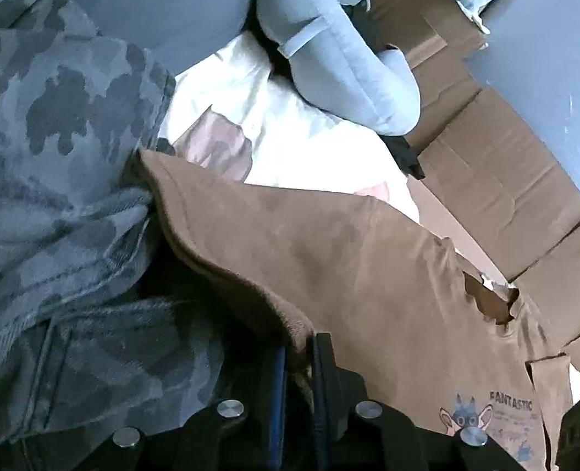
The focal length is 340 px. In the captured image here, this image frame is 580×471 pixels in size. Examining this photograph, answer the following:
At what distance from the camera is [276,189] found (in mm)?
275

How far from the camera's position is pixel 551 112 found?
0.424 metres

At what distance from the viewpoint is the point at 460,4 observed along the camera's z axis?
35.2 cm

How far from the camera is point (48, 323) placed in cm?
9.7

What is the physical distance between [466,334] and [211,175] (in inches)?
13.52

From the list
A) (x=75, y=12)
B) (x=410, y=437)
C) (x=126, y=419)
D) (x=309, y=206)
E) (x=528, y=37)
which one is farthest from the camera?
(x=528, y=37)

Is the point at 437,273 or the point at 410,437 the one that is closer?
the point at 410,437

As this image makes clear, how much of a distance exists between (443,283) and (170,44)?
396mm

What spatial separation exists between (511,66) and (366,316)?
490 mm

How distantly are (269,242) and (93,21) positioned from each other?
0.213 meters

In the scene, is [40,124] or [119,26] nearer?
[40,124]

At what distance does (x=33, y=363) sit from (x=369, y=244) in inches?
10.95

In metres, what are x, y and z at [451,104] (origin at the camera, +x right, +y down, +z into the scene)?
(0.269, -0.225, 0.496)

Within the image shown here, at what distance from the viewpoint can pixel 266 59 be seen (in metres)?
0.342

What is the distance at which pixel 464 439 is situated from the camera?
0.060 metres

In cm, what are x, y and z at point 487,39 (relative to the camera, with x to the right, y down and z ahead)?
(31.1, -32.2, 41.0)

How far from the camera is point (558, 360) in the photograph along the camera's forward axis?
452mm

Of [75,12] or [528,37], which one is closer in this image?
[75,12]

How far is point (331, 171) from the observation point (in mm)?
323

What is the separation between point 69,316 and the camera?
10.5 cm

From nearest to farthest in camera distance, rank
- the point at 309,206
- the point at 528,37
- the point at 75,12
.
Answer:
the point at 75,12 → the point at 309,206 → the point at 528,37

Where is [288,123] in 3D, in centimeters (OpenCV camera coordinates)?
(-0.2, -11.1, 32.3)

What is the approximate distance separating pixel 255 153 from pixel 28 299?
0.236m
